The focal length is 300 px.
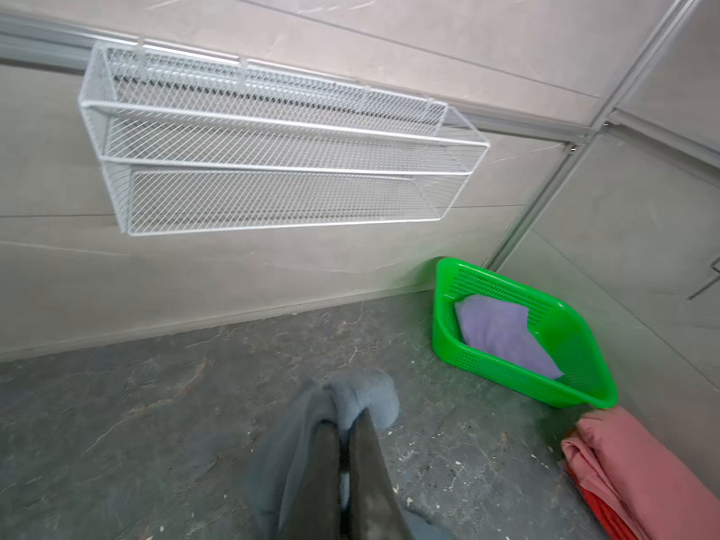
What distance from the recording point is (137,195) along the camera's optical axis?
0.32 m

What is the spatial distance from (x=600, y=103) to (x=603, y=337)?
47.0 centimetres

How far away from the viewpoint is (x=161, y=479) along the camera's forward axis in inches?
15.63

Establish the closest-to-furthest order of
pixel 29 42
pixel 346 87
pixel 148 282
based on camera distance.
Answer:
pixel 29 42 < pixel 346 87 < pixel 148 282

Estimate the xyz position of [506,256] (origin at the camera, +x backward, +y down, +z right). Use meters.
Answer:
(-0.889, -0.039, 0.418)

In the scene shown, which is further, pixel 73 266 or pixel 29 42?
pixel 73 266

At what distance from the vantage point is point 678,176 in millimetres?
567

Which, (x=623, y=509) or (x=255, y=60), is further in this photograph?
(x=623, y=509)

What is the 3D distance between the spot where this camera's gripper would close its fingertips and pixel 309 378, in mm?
479

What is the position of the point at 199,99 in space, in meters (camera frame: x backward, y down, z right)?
(-0.316, -0.175, -0.177)

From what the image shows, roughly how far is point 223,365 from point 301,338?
146mm

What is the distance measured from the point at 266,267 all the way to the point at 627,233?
73.3cm

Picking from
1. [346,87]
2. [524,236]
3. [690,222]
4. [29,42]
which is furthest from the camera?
[524,236]

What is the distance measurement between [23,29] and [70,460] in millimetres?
455

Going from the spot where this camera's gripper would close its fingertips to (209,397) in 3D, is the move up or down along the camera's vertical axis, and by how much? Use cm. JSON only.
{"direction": "down", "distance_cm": 14.2}

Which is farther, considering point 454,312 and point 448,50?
point 454,312

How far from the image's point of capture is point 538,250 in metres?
0.81

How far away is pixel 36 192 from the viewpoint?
334 mm

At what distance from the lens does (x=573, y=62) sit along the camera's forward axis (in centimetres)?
52.0

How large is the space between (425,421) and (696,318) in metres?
0.52

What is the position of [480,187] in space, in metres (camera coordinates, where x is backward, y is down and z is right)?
(-0.668, -0.169, 0.262)

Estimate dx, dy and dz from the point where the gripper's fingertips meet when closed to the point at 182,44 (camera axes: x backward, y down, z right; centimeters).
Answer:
(-20.5, -26.9, -18.2)

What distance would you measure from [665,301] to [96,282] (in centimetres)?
100.0

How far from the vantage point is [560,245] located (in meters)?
0.76

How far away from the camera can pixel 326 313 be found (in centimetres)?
65.9

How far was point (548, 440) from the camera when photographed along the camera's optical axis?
0.61m

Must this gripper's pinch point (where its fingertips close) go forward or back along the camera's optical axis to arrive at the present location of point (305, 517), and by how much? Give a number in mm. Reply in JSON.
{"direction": "back", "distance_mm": 38}
